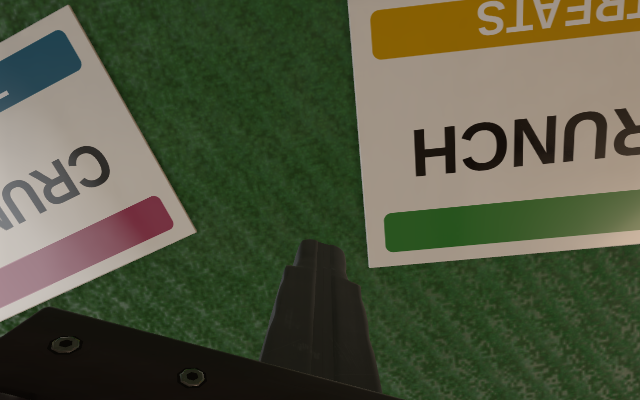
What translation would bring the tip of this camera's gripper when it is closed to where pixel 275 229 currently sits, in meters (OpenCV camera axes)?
(-0.037, -0.006, 0.148)

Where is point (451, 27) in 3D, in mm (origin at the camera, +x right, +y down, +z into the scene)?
(99, -130, 288)

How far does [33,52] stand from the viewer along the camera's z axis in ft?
0.977

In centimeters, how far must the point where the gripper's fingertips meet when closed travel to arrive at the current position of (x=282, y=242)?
15.4

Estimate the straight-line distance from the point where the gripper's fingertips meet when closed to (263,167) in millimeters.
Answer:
154

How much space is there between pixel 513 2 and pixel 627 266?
24.4 centimetres

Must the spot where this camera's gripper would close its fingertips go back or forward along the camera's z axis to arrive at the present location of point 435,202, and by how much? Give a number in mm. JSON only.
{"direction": "forward", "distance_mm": 137}

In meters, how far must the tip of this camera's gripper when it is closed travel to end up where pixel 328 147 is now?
0.150

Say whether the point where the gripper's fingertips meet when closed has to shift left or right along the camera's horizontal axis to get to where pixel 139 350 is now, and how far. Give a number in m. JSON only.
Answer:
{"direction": "left", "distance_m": 0.029}

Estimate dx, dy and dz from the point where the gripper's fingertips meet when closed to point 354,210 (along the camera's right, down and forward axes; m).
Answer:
(0.031, -0.022, 0.142)

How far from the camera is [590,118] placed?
0.302 metres

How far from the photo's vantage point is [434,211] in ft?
1.056

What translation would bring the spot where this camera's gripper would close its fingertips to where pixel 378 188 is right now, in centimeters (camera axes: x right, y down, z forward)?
(5.0, -4.1, 13.5)

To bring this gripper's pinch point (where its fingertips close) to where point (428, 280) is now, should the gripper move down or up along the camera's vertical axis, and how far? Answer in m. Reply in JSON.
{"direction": "down", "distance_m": 0.040}

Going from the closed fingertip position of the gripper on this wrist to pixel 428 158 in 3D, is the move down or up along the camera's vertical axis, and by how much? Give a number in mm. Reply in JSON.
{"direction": "up", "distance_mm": 65}

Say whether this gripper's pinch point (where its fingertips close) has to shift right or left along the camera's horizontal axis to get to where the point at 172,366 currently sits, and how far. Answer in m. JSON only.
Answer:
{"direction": "left", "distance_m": 0.023}

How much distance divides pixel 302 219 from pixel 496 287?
0.600 ft

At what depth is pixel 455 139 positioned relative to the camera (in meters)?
0.308

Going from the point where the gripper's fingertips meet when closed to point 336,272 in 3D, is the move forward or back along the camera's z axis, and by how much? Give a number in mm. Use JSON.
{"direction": "back", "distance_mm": 35}

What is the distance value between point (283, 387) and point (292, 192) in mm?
260
